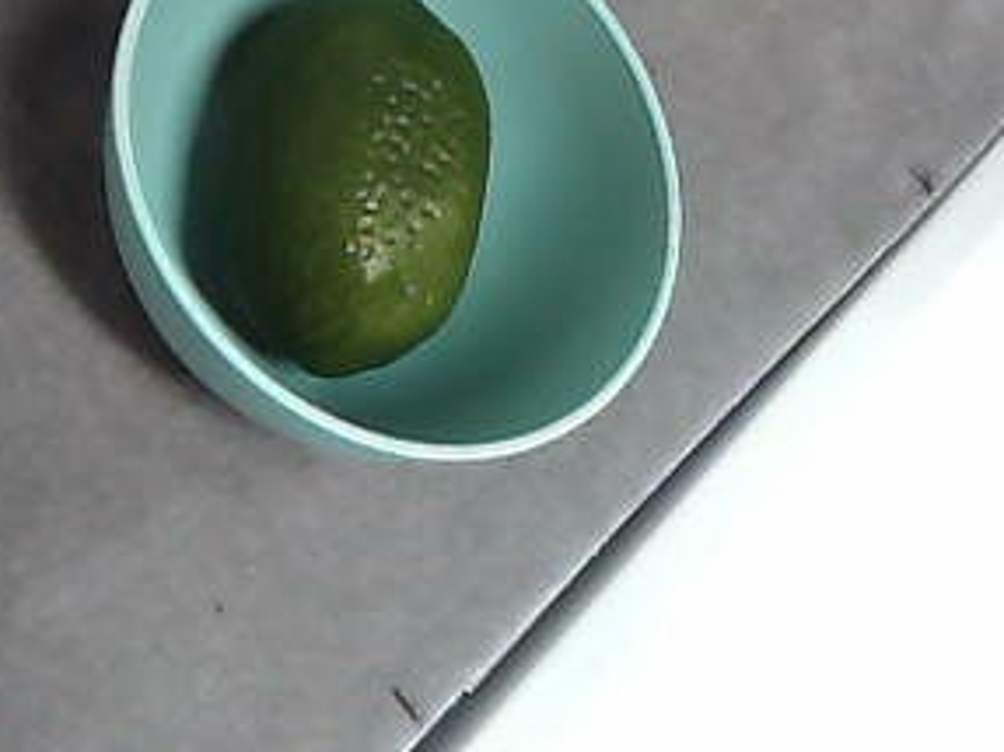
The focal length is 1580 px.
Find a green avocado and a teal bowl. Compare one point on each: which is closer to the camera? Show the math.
Green avocado: at (344, 131), depth: about 30.4 cm
Teal bowl: at (571, 288), depth: about 34.5 cm
Compare the depths: 30.4 < 34.5
Closer to the camera: green avocado
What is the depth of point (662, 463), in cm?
38.5
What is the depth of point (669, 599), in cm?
37.6
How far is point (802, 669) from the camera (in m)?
0.388
